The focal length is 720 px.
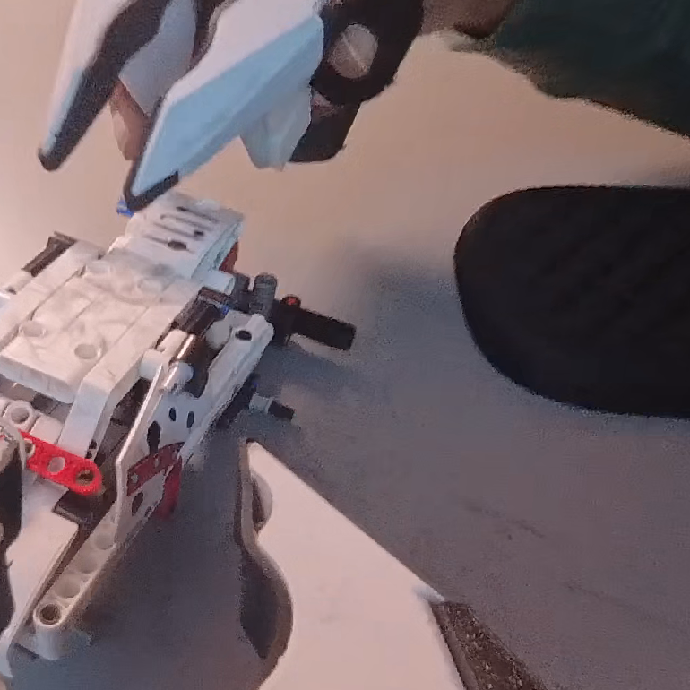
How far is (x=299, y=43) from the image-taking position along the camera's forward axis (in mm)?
215

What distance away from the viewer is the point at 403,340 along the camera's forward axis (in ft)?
1.088

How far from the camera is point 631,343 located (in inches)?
12.71

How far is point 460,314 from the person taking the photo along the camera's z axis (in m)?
0.351

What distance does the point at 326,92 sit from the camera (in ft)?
0.853
